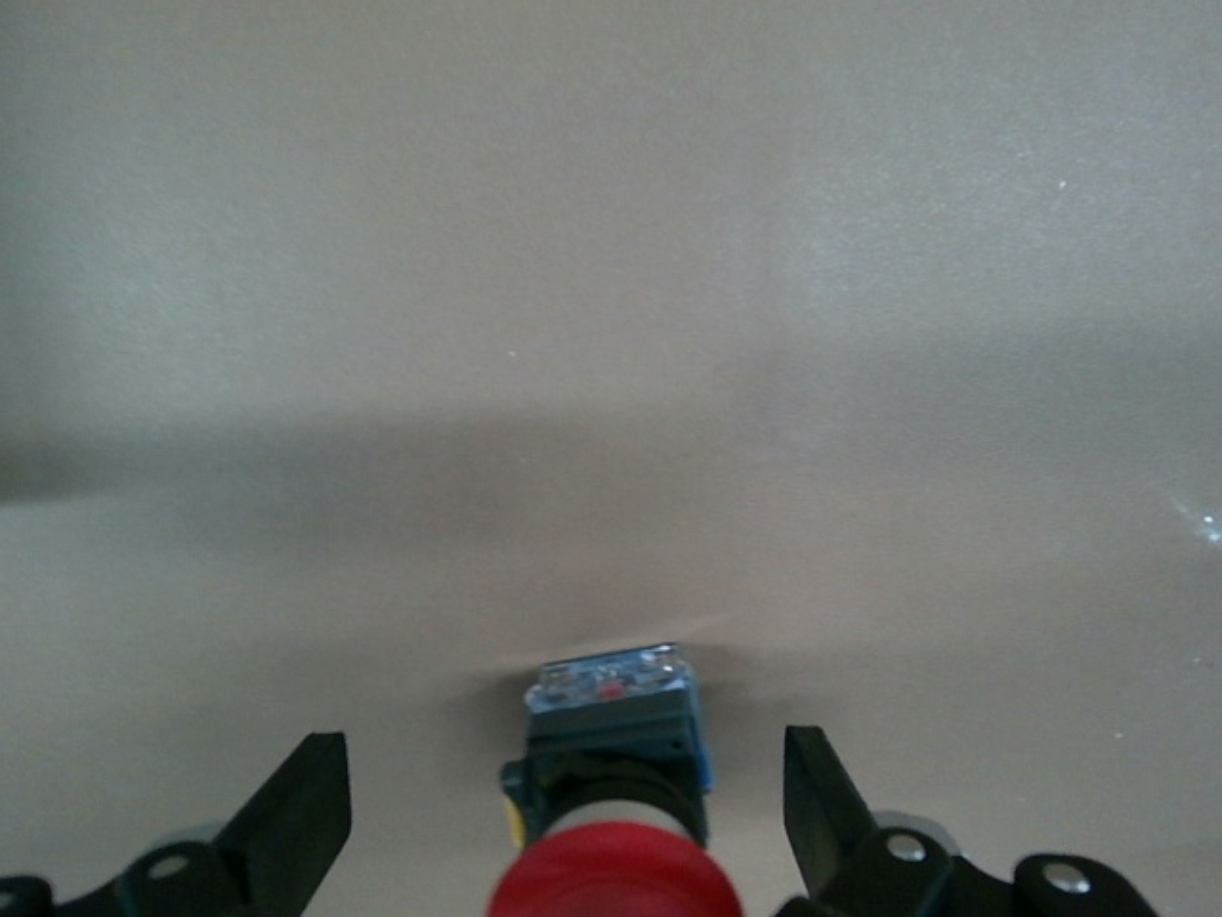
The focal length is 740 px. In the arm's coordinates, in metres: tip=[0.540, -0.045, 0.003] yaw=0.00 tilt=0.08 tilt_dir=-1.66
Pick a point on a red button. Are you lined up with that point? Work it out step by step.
Red button: at (617, 883)
Going straight down, the gripper lands at: (570, 746)
Offset right in the picture ≈ 0.011 m
Offset up in the picture ≈ 0.011 m, after correcting for the viewing angle (in raw pixels, the point is below the landing spot)
Picture right, in the arm's axes = (cos(yaw), sin(yaw)) = (cos(0.00), sin(0.00)) = (1.000, 0.000)
Picture up, in the arm's axes = (-sin(yaw), cos(yaw)) = (0.000, 1.000)
Move = offset right × picture right + offset up × picture up = 0.011 × (1.000, 0.000) + 0.011 × (0.000, 1.000) = (0.011, 0.011) m
Goal = tip + move = (0.540, -0.045) + (0.011, 0.011) = (0.551, -0.034) m
Length of the move = √(0.011² + 0.011²) = 0.016 m
Lined up (within 0.02 m)? 0.016 < 0.02, so yes
